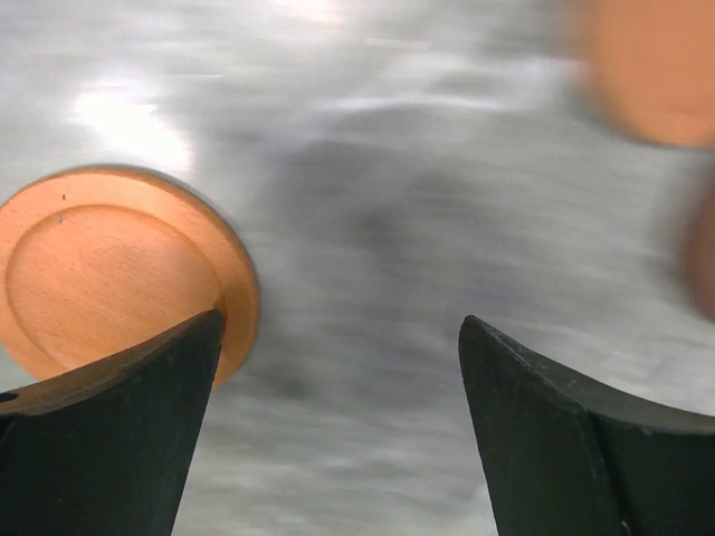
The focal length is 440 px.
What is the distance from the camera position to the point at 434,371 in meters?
0.18

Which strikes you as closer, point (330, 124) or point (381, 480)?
point (330, 124)

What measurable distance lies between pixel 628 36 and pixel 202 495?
9.26 inches

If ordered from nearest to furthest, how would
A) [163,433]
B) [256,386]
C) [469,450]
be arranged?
[163,433] < [256,386] < [469,450]

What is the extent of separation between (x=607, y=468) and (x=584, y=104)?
122mm

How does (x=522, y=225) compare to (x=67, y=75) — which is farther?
(x=522, y=225)

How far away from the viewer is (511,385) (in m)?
0.10

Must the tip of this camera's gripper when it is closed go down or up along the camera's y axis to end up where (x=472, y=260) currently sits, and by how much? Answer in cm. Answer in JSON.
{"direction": "up", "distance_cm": 2.1}

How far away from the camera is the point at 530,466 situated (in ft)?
0.28

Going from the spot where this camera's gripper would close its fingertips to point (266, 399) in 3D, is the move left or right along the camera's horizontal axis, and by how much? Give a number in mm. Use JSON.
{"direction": "left", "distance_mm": 30}

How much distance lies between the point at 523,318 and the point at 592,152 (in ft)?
0.21

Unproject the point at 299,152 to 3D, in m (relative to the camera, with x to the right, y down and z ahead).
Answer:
(-0.018, -0.038, 0.140)

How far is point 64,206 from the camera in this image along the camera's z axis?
0.13m

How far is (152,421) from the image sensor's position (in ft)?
0.33

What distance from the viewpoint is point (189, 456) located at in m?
0.12

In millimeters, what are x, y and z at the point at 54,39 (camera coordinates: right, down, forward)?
(-85, -65, 122)

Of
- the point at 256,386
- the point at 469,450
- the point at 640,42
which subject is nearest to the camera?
the point at 640,42

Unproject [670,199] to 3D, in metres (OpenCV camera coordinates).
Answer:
(0.114, -0.026, 0.157)

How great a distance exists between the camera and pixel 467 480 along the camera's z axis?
0.20 m

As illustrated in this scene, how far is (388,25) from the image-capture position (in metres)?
0.13

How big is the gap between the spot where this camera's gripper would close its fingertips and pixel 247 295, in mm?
33

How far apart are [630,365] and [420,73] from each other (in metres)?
0.15

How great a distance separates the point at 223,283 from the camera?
149 mm

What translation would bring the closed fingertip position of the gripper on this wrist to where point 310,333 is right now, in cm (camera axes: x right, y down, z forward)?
(-1.2, 0.6, 1.7)

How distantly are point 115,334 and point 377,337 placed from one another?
0.308 feet

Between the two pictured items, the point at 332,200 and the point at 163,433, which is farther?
the point at 332,200

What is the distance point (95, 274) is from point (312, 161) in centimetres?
8.1
